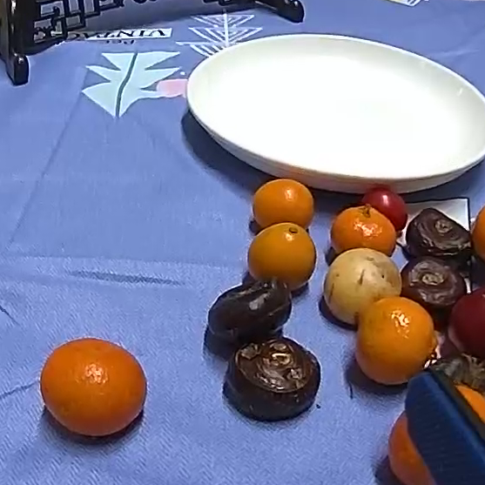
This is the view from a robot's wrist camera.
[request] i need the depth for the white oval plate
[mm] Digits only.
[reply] 445
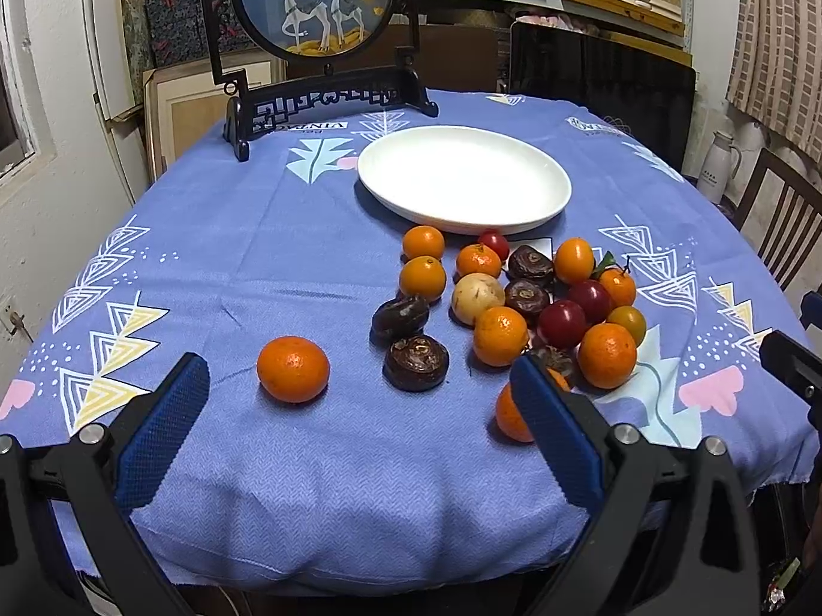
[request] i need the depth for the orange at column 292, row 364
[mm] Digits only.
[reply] 210
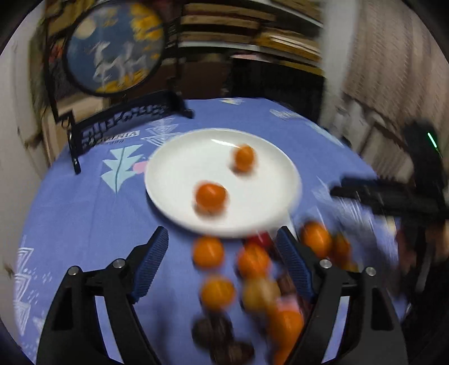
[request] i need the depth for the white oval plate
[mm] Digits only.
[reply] 272
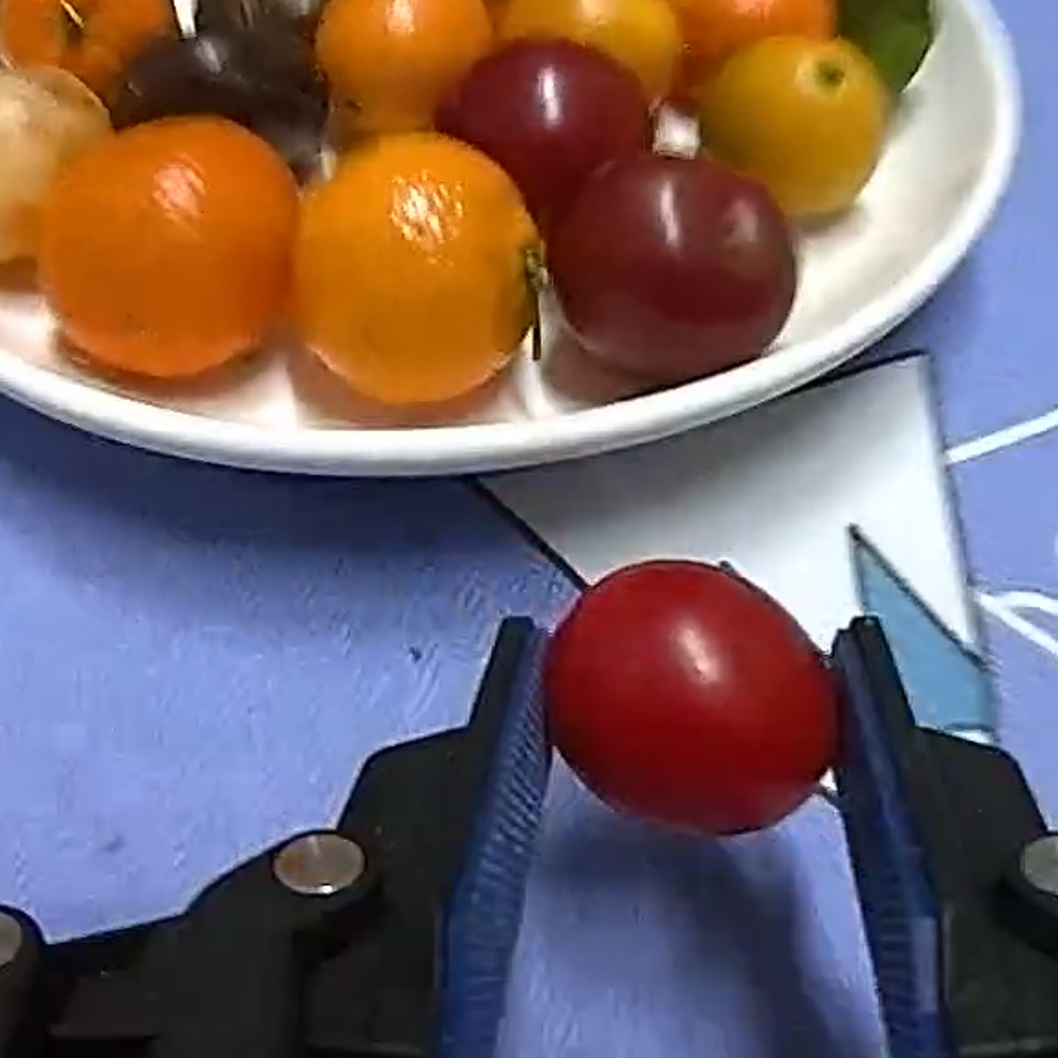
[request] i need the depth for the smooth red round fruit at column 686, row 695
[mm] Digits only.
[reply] 107
